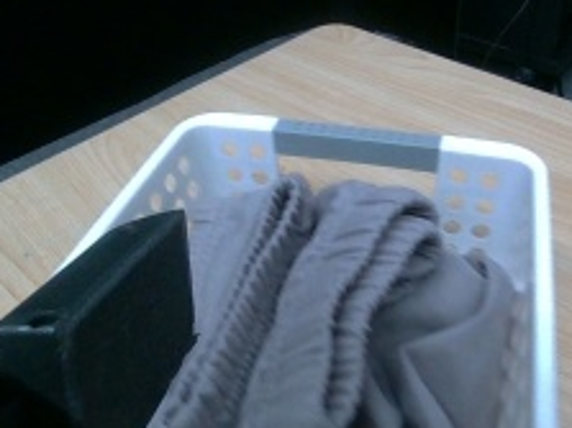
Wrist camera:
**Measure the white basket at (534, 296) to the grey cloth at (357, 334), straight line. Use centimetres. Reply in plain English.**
Measured point to point, the white basket at (534, 296) and the grey cloth at (357, 334) are 6.6 cm apart.

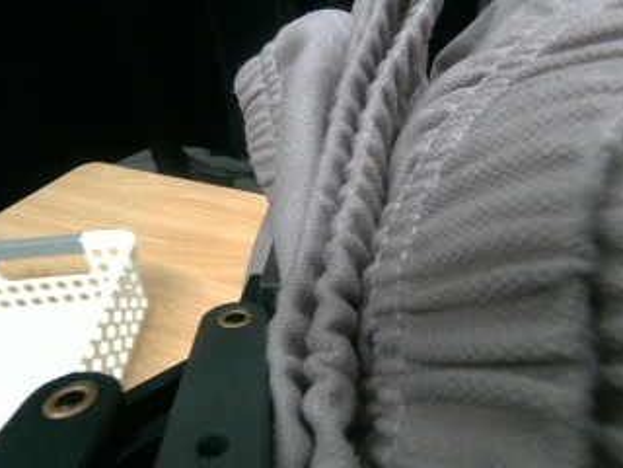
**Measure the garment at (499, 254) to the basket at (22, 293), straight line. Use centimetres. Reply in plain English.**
Measured point to point, the garment at (499, 254) and the basket at (22, 293) are 42.6 cm apart.

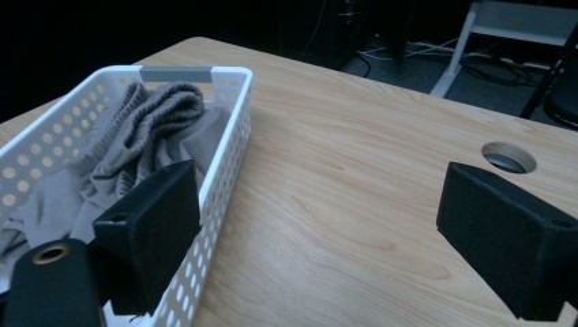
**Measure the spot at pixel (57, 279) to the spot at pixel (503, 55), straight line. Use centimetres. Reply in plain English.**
Measured point to point, the spot at pixel (57, 279) and the spot at pixel (503, 55) are 218.5 cm apart.

